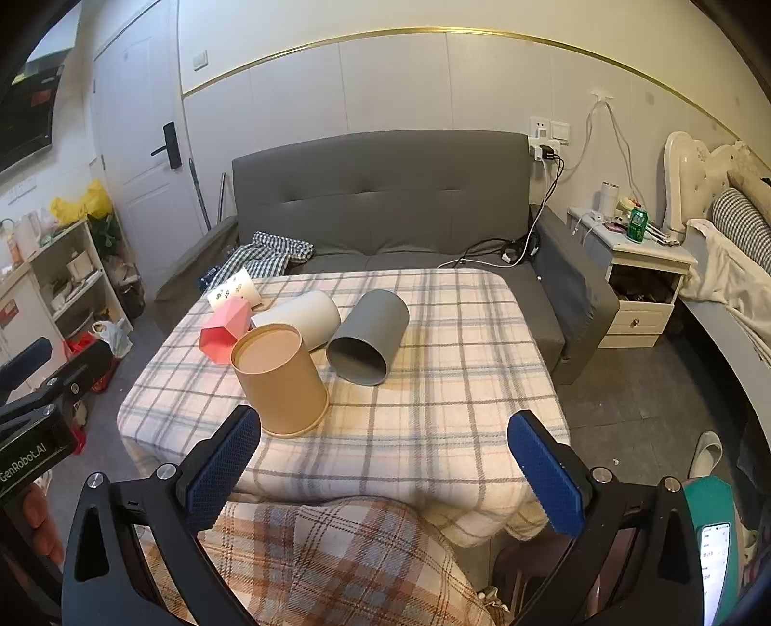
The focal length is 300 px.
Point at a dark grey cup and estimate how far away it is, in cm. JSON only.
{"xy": [370, 331], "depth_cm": 30.3}
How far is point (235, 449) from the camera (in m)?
0.08
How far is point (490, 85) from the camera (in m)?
0.77
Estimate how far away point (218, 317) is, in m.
0.36
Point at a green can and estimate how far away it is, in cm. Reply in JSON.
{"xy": [632, 231], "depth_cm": 70.0}
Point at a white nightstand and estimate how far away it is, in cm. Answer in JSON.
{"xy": [632, 275], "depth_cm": 90.5}
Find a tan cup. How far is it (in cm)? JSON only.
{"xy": [271, 361], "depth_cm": 25.0}
